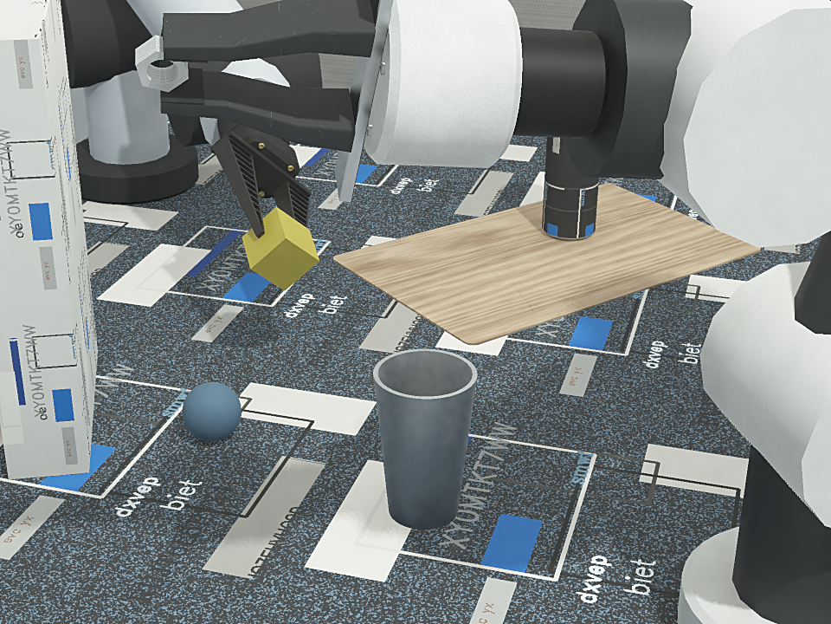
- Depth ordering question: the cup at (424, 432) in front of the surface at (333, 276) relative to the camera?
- Yes.
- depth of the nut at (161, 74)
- Around 552mm.
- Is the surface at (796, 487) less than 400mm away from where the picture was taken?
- No.
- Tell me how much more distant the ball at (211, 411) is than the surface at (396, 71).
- Around 416mm.
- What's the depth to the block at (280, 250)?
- Around 996mm.
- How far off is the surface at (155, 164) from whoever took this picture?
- Around 1401mm.
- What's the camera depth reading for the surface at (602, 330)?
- Around 1140mm.
